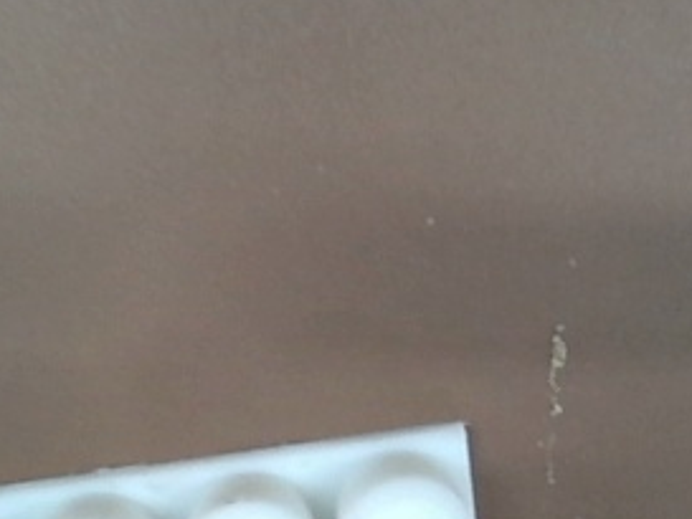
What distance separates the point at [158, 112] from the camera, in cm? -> 19.4 centimetres
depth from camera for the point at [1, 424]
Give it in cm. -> 20.2 centimetres
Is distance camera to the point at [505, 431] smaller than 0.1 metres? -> no
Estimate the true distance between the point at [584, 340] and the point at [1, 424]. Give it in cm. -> 12.3 centimetres
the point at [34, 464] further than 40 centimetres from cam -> no
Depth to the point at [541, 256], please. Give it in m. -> 0.203 metres
